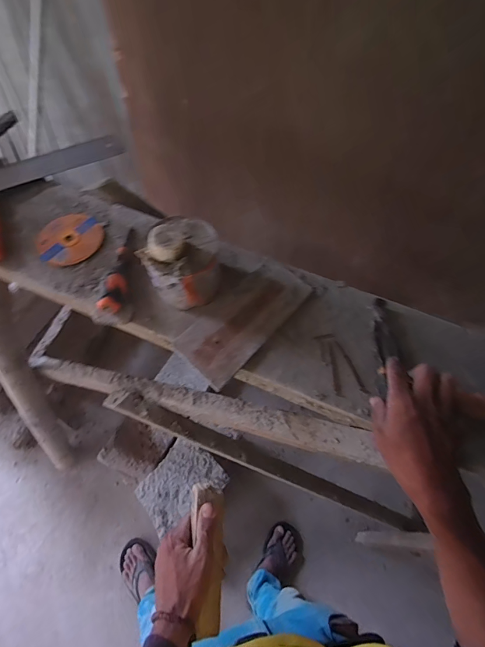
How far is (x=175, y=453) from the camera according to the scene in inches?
45.15

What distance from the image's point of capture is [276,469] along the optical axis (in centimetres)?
78.9

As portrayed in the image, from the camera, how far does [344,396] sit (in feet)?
1.505

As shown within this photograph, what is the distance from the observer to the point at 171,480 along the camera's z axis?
111.1 centimetres

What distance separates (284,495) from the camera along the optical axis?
1.282 m

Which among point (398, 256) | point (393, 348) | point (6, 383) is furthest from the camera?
point (398, 256)

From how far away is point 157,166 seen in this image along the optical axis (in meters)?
1.081

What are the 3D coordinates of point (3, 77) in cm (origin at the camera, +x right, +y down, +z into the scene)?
(-72.7, -74.8, 106.8)

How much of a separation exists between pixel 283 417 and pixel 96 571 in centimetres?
108.9

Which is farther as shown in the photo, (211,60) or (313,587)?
(313,587)

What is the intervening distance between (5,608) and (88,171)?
1483mm

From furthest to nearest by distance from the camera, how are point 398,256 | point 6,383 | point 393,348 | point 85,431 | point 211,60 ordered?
point 85,431
point 398,256
point 6,383
point 211,60
point 393,348

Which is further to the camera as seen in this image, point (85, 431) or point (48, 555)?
point (85, 431)

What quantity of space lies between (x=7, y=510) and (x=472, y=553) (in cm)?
145.3

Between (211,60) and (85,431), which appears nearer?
(211,60)

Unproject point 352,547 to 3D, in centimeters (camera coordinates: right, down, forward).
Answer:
(37.7, 76.6, 120.3)

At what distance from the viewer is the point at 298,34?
2.379 ft

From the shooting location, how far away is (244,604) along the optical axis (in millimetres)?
1162

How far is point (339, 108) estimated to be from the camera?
81.3 centimetres

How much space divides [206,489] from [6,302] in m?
0.718

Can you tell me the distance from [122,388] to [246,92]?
2.513 feet

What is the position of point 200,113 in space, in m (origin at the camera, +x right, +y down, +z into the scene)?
(-0.111, -0.556, 0.930)

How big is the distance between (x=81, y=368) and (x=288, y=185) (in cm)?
75.0
